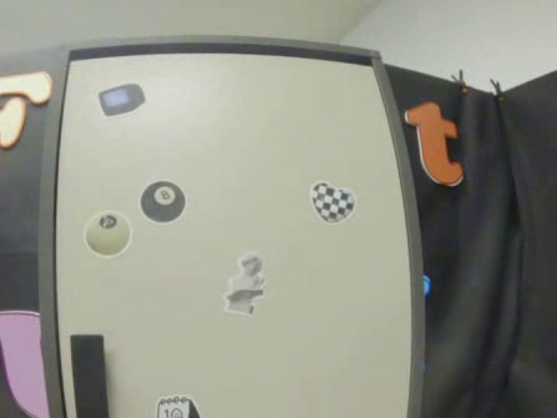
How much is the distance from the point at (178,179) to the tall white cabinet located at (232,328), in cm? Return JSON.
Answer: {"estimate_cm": 17.3}
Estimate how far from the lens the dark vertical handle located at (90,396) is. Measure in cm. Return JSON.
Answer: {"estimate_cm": 28.4}
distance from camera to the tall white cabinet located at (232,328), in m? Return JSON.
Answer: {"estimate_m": 0.359}
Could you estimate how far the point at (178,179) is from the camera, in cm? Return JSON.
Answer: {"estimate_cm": 39.2}
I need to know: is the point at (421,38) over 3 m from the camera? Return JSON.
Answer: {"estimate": false}
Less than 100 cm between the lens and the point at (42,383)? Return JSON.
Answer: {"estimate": true}
